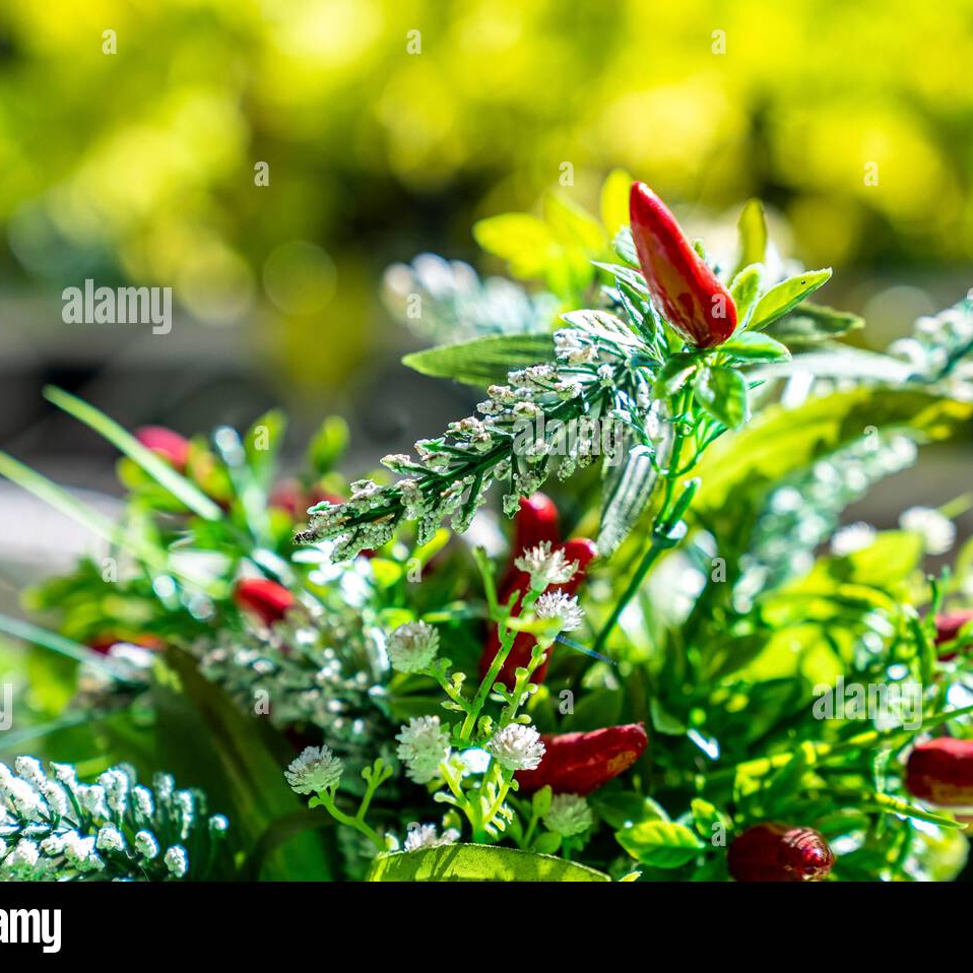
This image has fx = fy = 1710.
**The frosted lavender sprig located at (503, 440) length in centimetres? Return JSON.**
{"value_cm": 7.4}

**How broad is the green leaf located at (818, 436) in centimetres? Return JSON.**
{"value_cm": 2.4}

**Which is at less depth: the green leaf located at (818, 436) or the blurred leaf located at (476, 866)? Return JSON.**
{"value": "blurred leaf"}

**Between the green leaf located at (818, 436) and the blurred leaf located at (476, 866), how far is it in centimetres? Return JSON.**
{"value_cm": 14.1}

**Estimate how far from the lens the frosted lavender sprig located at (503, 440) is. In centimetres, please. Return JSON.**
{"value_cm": 31.4}

